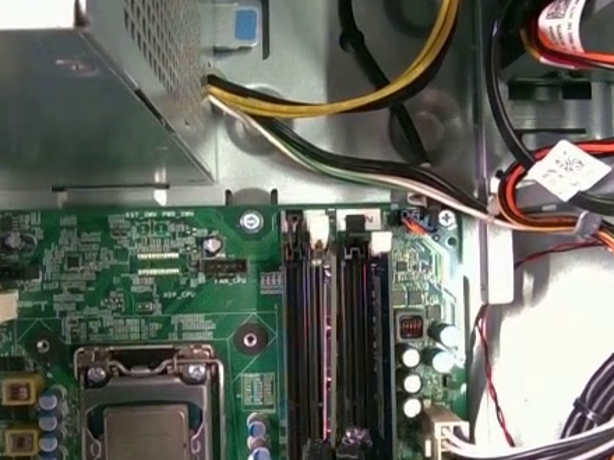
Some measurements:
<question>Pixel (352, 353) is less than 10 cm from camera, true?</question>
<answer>no</answer>
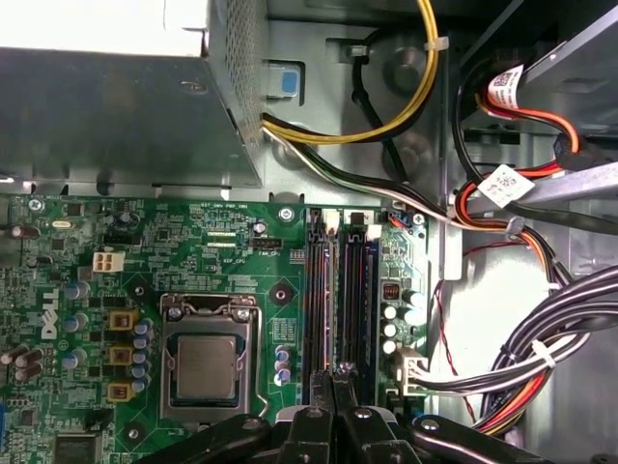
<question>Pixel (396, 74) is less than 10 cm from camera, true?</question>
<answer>no</answer>
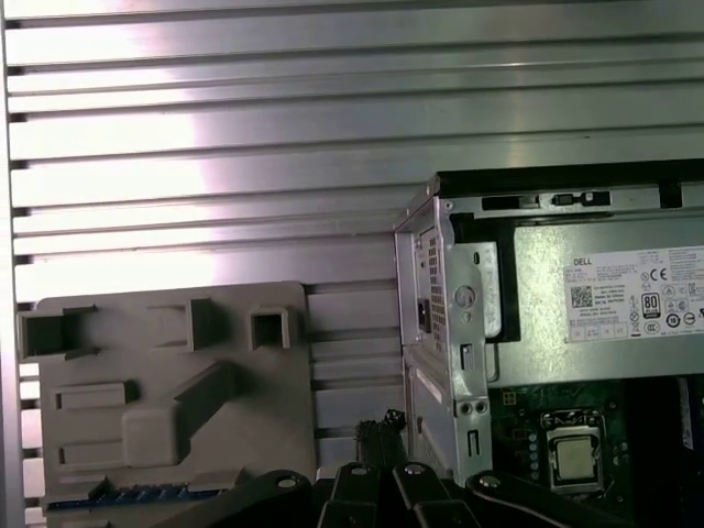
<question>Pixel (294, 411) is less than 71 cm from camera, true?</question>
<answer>yes</answer>
